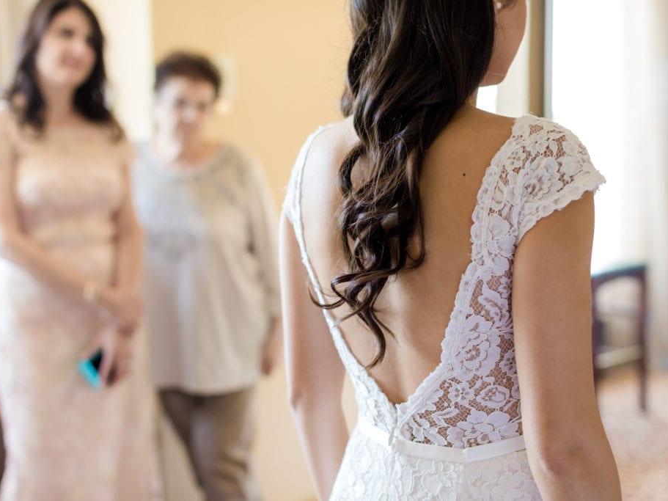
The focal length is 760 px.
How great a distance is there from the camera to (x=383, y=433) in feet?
3.09

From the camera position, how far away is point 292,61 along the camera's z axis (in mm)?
2468

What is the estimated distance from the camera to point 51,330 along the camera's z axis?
1978 mm

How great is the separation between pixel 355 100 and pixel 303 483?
82.0 inches

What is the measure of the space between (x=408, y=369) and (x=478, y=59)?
35 centimetres

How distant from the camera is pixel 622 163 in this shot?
1.65m

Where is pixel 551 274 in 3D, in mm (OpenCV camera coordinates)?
(207, 23, 720)

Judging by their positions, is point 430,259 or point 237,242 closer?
point 430,259

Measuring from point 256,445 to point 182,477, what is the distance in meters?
0.27

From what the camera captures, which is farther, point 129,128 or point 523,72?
point 129,128

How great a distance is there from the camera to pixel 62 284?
196 cm

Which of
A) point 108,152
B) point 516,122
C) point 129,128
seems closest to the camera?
point 516,122

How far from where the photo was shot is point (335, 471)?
109 centimetres

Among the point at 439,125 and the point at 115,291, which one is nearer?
the point at 439,125

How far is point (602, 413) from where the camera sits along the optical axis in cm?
185

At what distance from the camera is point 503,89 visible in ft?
5.94

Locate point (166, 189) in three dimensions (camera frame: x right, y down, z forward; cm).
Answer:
(-50, -18, 226)

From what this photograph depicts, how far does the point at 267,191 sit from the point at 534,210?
5.39 feet

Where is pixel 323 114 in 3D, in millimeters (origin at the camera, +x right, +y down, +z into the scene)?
(-37, -458, 2559)

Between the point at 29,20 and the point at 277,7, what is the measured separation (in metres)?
0.78

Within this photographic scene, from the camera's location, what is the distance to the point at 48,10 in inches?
77.6

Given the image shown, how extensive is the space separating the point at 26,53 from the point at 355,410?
1.37 meters

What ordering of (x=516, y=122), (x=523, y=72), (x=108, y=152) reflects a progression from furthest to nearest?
(x=108, y=152) > (x=523, y=72) > (x=516, y=122)
